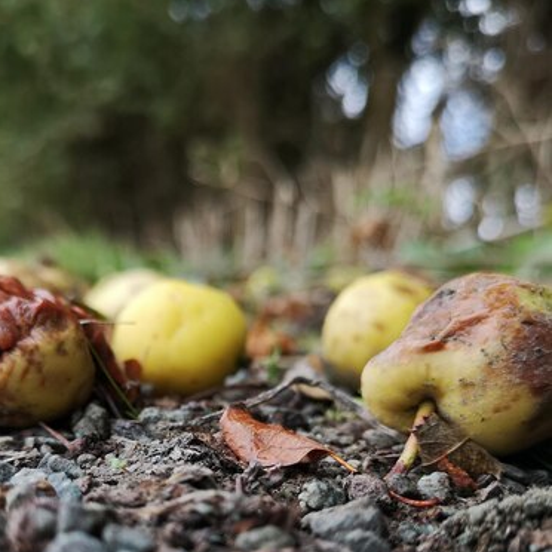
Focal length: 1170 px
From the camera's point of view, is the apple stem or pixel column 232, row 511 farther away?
It would be the apple stem.
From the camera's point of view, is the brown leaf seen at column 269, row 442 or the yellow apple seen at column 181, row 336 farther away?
It would be the yellow apple.
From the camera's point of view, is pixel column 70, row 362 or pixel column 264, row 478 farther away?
It would be pixel column 70, row 362.
